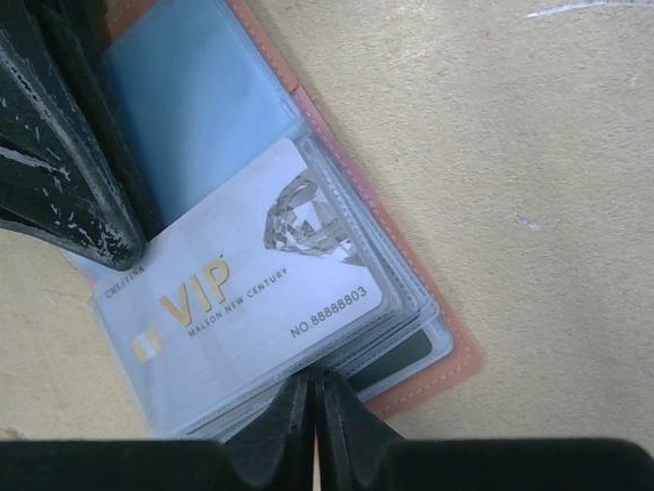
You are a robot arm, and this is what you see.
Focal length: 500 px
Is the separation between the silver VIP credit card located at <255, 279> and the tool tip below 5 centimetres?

yes

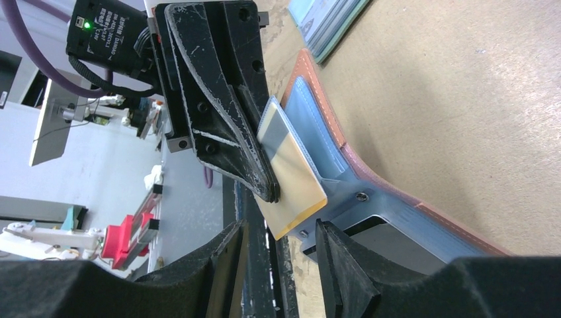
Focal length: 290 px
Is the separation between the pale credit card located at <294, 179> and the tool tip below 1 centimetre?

no

